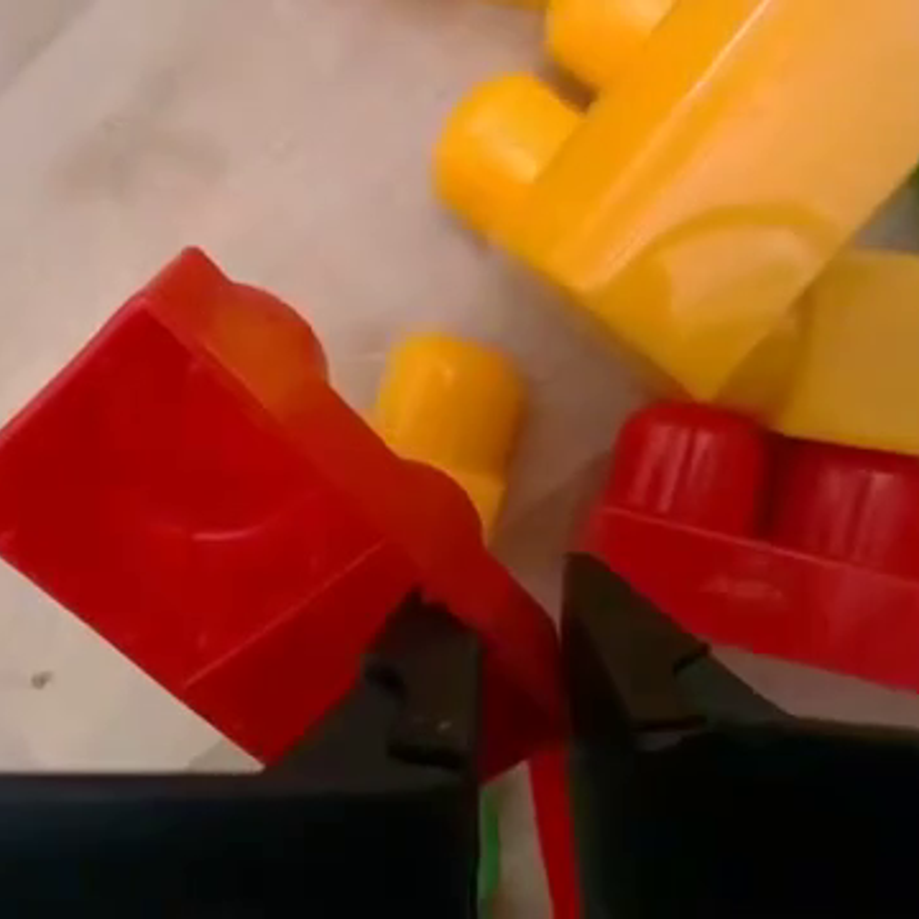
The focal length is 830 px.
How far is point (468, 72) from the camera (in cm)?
16.2
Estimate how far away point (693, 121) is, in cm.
10.3
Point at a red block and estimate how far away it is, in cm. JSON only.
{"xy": [190, 493], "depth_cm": 8.0}
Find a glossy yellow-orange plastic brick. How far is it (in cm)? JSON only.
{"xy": [682, 195], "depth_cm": 10.3}
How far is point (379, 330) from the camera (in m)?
0.172
